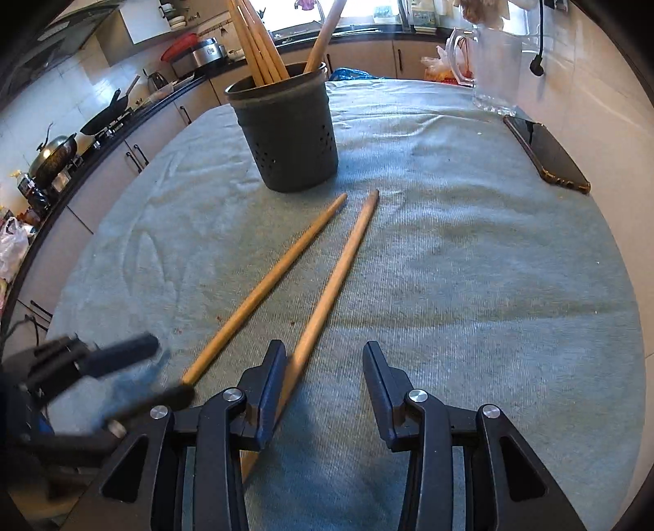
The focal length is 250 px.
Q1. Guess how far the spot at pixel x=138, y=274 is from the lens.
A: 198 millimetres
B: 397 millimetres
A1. A: 198 millimetres

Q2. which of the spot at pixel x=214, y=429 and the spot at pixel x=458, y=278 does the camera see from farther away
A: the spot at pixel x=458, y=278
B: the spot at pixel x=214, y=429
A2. A: the spot at pixel x=458, y=278

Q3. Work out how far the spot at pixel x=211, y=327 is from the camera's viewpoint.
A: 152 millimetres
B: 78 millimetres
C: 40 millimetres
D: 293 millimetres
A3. A: 152 millimetres

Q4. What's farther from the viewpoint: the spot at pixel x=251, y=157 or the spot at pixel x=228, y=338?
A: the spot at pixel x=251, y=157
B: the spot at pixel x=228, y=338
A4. A: the spot at pixel x=251, y=157

